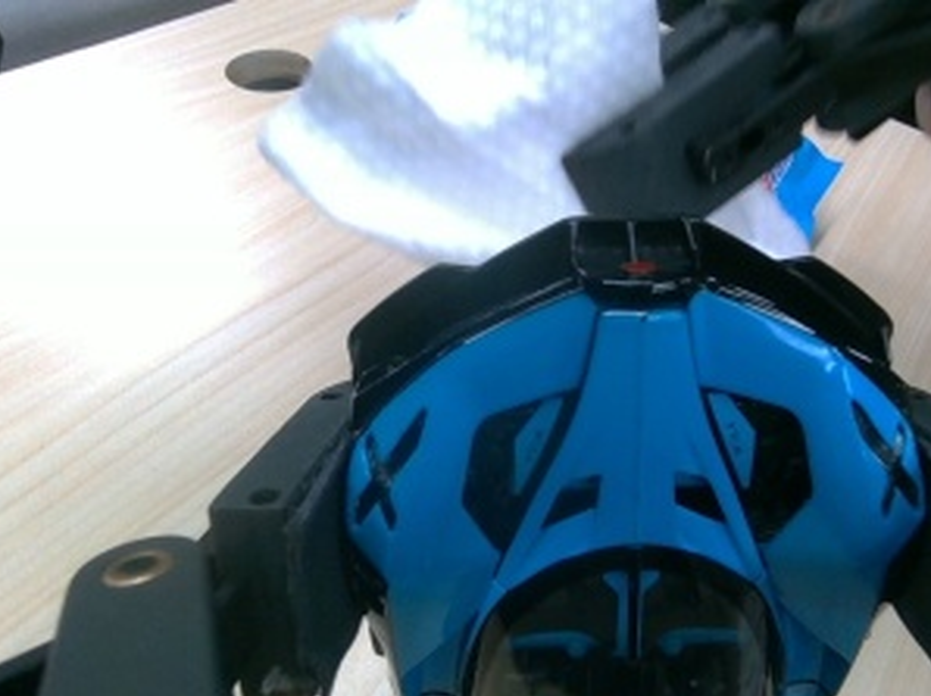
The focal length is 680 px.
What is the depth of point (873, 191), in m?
0.391
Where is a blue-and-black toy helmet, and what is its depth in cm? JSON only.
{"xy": [635, 479], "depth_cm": 6.7}
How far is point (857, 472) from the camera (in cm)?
6.8
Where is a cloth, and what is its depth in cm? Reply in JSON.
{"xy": [445, 101], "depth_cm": 10.6}
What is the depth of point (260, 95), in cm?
37.3
